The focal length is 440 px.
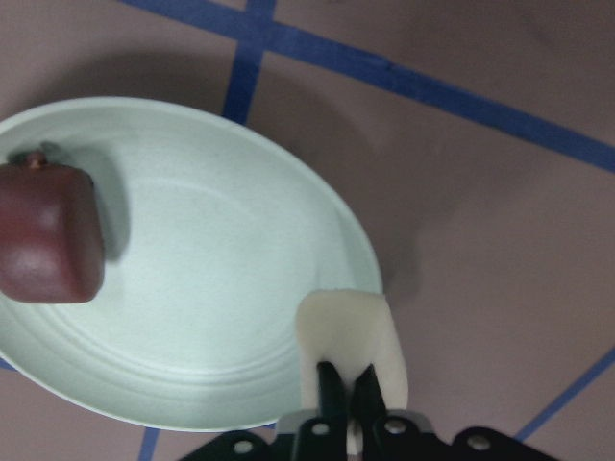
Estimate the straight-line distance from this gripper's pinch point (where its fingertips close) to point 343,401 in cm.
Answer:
3.1

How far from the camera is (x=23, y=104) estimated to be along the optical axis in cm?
17.7

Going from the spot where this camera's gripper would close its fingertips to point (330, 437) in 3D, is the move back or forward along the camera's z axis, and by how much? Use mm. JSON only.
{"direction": "back", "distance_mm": 51}

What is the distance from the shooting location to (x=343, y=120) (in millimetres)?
177

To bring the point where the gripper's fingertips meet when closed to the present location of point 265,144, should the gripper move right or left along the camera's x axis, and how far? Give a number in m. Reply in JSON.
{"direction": "left", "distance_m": 0.028}

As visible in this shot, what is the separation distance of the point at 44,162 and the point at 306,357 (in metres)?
0.13

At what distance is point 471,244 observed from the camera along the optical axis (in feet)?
0.69

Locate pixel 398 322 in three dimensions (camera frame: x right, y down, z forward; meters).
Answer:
(0.047, 0.050, 0.242)

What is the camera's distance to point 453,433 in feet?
0.99

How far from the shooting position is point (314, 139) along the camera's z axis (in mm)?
182

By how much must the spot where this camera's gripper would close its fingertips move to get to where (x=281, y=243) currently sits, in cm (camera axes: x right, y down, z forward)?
(-2.6, -5.2, 4.8)

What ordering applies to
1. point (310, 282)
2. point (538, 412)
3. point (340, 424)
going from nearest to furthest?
point (340, 424)
point (310, 282)
point (538, 412)

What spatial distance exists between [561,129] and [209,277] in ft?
0.56

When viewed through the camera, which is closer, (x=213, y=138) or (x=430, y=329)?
(x=213, y=138)

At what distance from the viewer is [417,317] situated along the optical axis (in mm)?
239

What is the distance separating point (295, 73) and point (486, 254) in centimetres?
12.4

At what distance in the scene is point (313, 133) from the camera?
0.591 feet

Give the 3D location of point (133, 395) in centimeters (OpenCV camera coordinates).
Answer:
(-10.5, 9.7, 26.0)

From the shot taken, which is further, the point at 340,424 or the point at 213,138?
the point at 213,138

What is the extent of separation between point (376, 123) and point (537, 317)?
14.3 centimetres

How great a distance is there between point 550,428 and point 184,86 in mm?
307

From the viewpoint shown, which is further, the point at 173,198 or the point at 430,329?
the point at 430,329

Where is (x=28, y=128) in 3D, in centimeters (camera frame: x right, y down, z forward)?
(-10.2, -3.7, 16.0)

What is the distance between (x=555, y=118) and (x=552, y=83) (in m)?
0.01

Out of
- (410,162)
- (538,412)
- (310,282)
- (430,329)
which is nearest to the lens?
(410,162)

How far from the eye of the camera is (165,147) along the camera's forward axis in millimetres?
181

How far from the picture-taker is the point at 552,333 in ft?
0.80
